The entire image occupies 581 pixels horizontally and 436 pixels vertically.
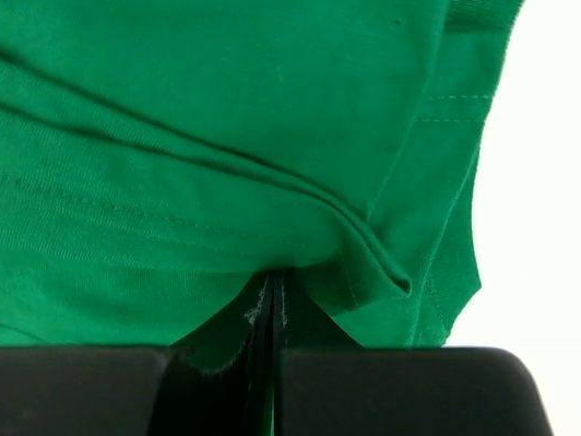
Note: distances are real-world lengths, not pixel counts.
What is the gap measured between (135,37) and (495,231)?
0.413ft

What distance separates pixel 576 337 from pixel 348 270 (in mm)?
106

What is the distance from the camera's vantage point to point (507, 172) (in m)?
0.132

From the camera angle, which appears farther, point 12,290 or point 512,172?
point 12,290

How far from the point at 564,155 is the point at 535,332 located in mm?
78

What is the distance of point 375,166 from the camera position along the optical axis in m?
0.130

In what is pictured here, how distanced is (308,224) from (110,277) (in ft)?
0.237

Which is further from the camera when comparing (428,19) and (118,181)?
(118,181)

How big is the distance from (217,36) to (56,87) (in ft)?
0.163

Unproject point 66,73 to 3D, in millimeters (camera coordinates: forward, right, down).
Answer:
(121, -63, -41)

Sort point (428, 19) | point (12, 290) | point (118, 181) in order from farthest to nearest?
point (12, 290), point (118, 181), point (428, 19)

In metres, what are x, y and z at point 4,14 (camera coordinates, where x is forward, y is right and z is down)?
(0.114, -0.076, -0.054)

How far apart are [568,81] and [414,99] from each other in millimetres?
42

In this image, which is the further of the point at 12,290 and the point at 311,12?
the point at 12,290

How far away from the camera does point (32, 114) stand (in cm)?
12.6

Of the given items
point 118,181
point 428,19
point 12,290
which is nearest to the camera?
point 428,19

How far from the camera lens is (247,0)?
4.28 inches

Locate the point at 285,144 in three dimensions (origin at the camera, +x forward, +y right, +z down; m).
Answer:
(0.126, -0.001, -0.021)

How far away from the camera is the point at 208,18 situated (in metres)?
0.111

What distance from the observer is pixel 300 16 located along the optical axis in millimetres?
111

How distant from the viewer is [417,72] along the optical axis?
0.386ft

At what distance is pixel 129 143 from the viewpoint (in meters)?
0.129

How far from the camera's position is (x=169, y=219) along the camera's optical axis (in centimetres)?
13.3
